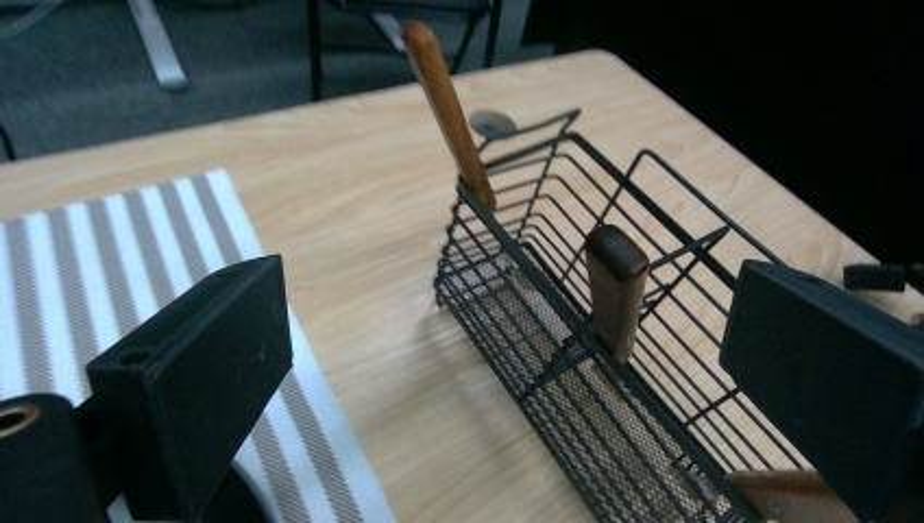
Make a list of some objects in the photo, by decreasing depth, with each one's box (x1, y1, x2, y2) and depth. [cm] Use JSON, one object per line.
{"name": "gray striped placemat", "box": [0, 170, 394, 523], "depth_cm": 29.3}
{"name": "black wire basket", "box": [434, 111, 808, 521], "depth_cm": 23.4}
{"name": "wooden handled utensil", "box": [403, 22, 497, 209], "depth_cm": 17.1}

